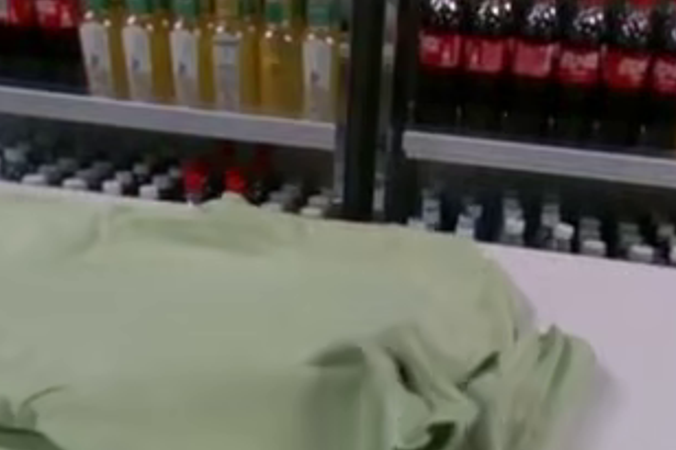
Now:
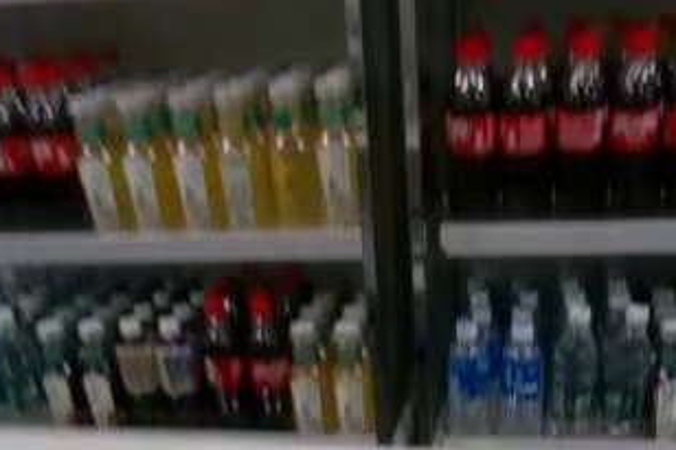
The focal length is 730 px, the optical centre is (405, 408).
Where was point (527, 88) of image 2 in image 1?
[492, 16]
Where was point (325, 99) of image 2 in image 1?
[315, 2]
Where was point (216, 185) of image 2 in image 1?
[207, 63]
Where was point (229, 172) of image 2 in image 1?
[220, 52]
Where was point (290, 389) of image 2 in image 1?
hidden
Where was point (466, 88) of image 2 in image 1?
[439, 7]
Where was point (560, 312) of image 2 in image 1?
[499, 222]
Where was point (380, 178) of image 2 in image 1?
[357, 80]
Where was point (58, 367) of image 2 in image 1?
hidden
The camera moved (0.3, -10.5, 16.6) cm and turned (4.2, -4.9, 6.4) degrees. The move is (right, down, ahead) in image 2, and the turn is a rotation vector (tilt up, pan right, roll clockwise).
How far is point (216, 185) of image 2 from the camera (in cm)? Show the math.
Same point in image 1: (207, 63)
Lens distortion: small
With the camera's turn undone = (207, 63) rotated by (-4.2, 4.9, -6.4) degrees = (245, 152)
Parallax in y = 152 - 185 = -33 px
Pixels from centre = 152 - 408 = -256 px
Depth = (focal length * move down - pixels from centre * move ahead) / parallax = (730 * (-10.5) - (-256) * 16.6) / (-33) = (-7665 - (-4249.6)) / (-33) = -3415.4 / (-33) = 103.5 cm
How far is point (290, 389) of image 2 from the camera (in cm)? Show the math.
Same point in image 1: hidden, so can't triangulate
Depth: about 115.6 cm
